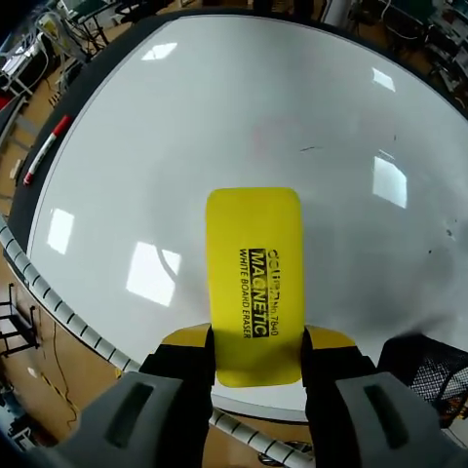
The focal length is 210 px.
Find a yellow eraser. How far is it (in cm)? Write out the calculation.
Pixel: (254, 236)
Edge pixels: (209, 288), (302, 285)
Span in the image = √((302 - 209)² + (288 - 285)²) = 93 px
Real span ≈ 4.3 cm
Distance from the camera = focal length · real span / span in the image = 210 · 4.3 / 93 = 9.7 cm
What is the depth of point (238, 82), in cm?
19.2
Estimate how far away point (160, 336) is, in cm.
16.0
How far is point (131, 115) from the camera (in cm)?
18.3
